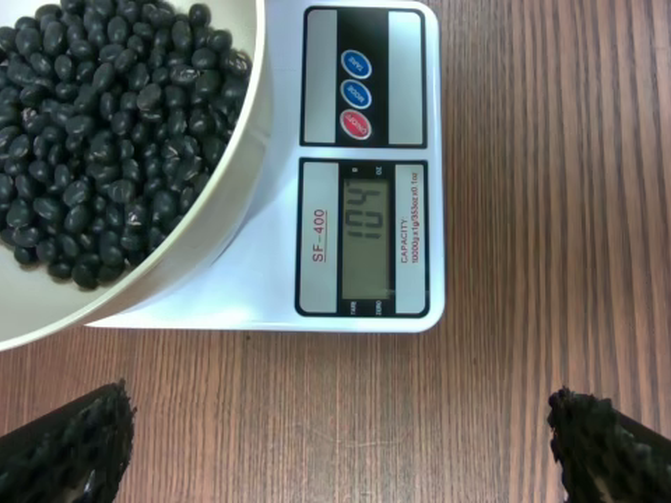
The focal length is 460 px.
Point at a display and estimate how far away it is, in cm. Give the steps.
Position in the image: (366, 193)
Edges: (366, 179), (366, 299)
Size in pixels = 299 - 179 = 120 px
True size ≈ 5.2 cm
Depth = focal length * true size / size in pixels = 460 * 5.2 / 120 = 19.9 cm
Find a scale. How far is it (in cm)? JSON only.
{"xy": [329, 266], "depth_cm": 19.1}
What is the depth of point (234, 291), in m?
0.191
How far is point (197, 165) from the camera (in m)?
0.164
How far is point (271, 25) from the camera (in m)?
0.206
